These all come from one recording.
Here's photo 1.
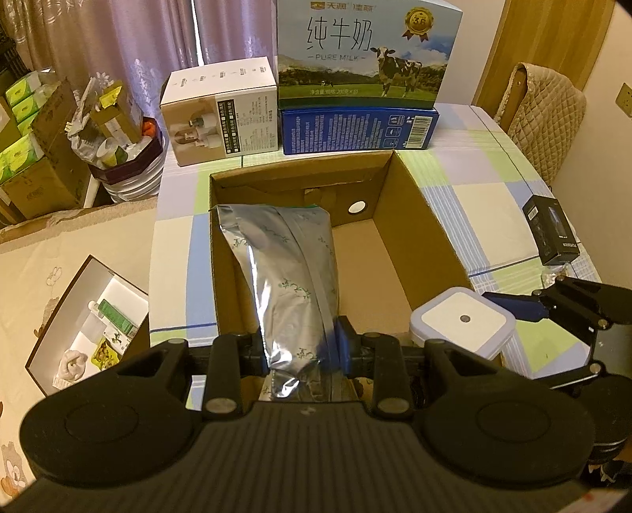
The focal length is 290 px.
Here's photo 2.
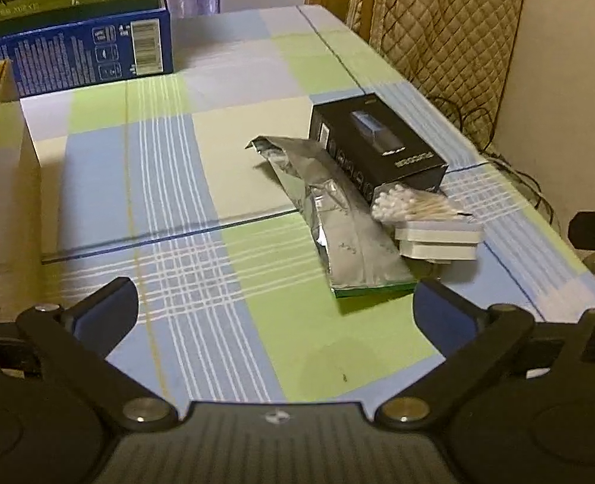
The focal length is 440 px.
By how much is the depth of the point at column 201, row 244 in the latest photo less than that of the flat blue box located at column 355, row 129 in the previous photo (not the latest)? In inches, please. 3.9 inches
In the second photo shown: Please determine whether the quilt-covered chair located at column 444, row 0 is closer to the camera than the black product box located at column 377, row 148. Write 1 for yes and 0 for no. 0
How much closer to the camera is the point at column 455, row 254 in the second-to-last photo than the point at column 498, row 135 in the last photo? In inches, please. 29.6 inches
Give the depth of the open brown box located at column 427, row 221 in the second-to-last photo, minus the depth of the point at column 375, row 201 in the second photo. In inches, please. -3.0 inches
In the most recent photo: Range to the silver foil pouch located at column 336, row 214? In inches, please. Around 13.4 inches
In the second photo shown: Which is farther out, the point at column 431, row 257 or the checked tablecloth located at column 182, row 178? The checked tablecloth located at column 182, row 178
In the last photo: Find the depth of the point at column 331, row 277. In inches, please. Around 12.6 inches
